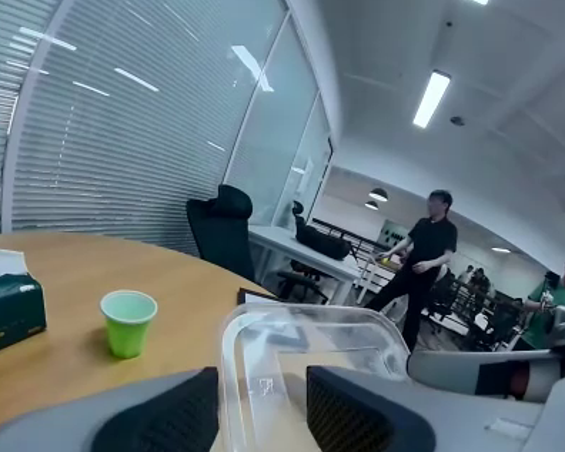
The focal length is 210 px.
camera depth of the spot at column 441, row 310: 353.4 centimeters
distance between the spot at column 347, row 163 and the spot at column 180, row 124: 374.4 centimeters
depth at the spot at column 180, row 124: 91.5 centimeters
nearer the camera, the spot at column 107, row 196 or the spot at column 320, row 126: the spot at column 107, row 196
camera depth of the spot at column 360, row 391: 5.9 centimeters
